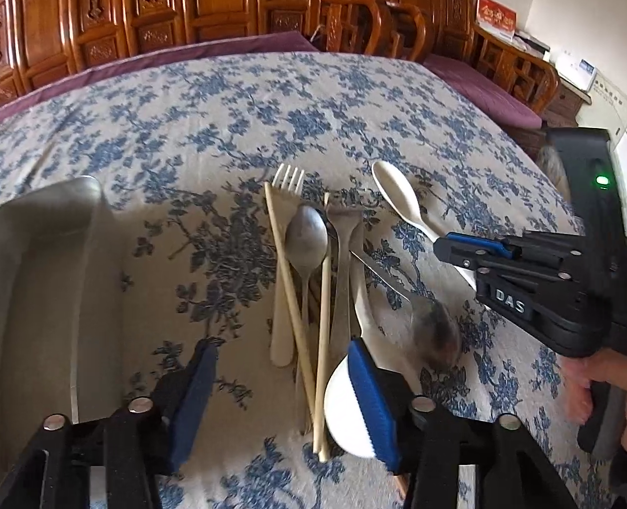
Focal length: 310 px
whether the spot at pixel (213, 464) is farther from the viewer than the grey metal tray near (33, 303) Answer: No
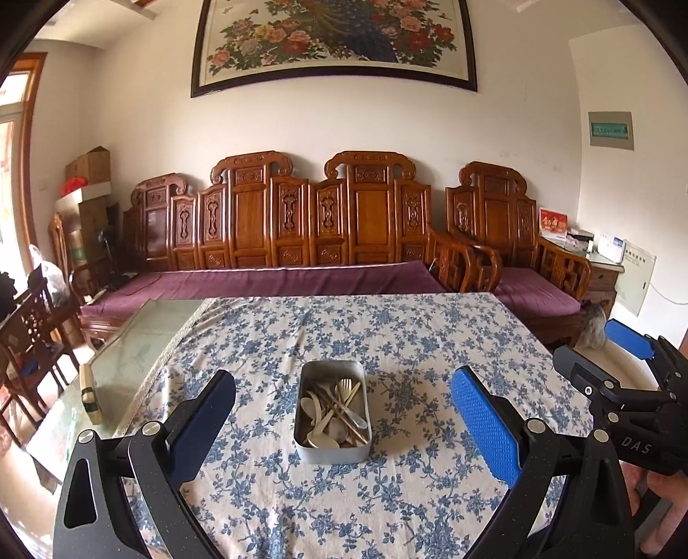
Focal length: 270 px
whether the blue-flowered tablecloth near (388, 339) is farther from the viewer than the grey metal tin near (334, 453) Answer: Yes
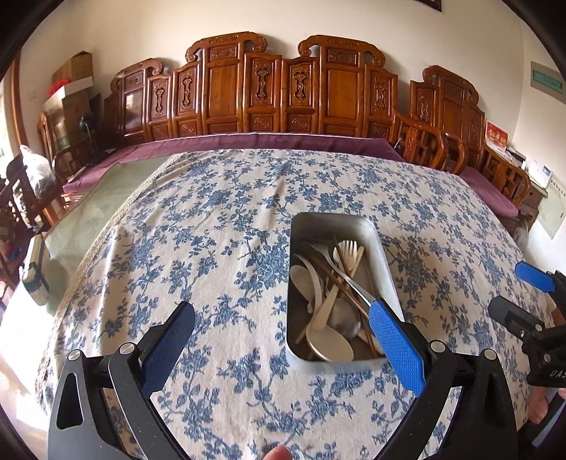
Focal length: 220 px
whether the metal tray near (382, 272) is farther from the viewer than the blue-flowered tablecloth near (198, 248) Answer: No
